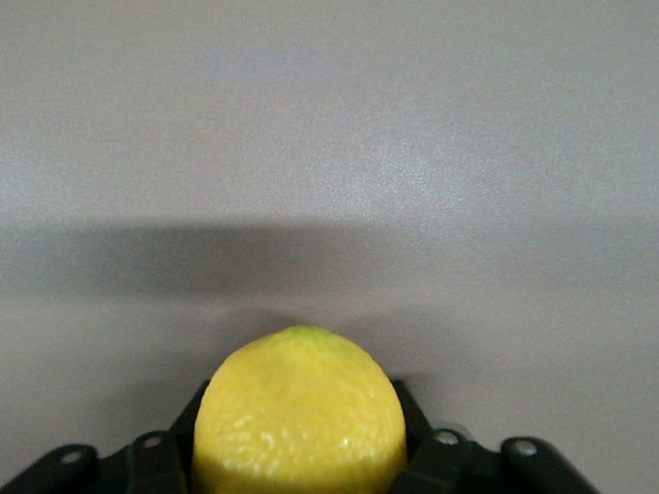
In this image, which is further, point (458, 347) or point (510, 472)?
point (458, 347)

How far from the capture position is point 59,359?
0.15 m

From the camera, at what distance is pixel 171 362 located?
150 mm

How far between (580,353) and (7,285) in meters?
0.22

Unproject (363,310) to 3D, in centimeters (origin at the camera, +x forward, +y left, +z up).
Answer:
(15.3, -1.2, -2.4)

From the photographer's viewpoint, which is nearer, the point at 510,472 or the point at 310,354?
the point at 510,472

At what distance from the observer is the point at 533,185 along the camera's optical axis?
0.15m

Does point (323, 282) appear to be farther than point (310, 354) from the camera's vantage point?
Yes

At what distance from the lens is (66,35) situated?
0.464 ft

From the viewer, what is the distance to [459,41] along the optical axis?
14.8cm

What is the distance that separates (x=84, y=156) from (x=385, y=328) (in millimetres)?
129

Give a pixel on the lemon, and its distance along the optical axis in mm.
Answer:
(300, 413), 105 mm

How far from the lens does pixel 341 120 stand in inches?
5.83

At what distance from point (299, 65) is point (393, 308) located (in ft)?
0.32

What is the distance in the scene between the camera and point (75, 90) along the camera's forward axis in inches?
5.61

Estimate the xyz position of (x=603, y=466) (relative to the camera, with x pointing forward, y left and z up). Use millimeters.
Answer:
(162, -111, -89)

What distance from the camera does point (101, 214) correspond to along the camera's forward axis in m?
0.15

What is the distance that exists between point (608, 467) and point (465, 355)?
0.08 meters
